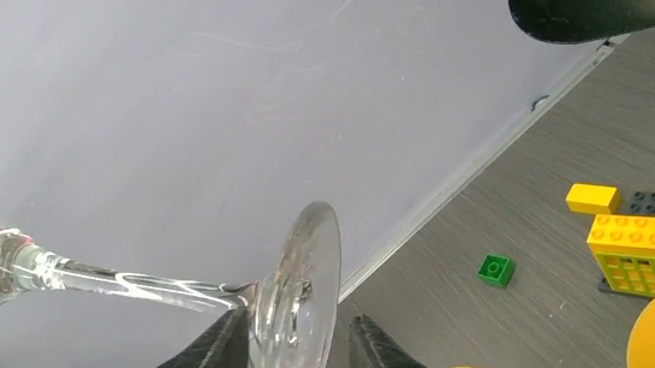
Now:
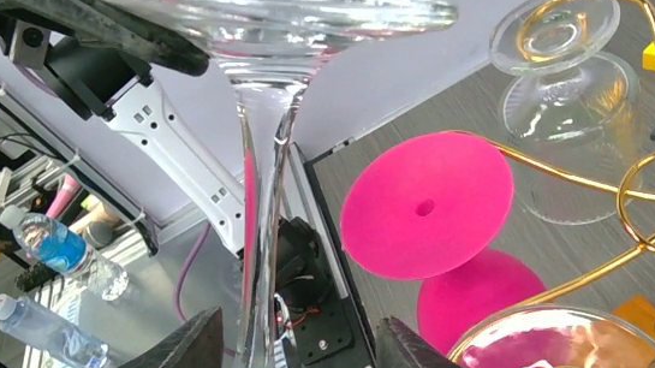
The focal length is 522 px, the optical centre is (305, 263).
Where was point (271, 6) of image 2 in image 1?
moved
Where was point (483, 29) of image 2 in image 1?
[413, 184]
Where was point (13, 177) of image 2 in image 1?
out of view
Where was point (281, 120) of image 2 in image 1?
moved
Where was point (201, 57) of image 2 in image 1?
moved
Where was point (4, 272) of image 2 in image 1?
out of view
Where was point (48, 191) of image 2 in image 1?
out of view
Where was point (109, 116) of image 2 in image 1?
out of view
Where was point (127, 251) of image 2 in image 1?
out of view
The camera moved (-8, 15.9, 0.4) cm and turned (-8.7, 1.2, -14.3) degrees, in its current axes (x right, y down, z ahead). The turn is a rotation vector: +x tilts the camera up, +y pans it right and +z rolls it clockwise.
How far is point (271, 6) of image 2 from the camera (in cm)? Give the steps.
Same point in image 1: it moved, so can't triangulate
Depth: about 8.5 cm
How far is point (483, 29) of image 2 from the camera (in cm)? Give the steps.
Same point in image 1: (413, 184)
Lens distortion: small
Corrected for the turn = (413, 184) rotated by (8.7, -1.2, 14.3) degrees = (432, 131)
Shift in y = 131 - 29 = 102 px
Pixels from centre = 131 - 263 = -132 px
Depth = (focal length * move down - pixels from centre * move ahead) / shift = (522 * 15.9 - (-132) * 0.4) / 102 = (8299.8 - (-52.8)) / 102 = 8352.6 / 102 = 81.9 cm
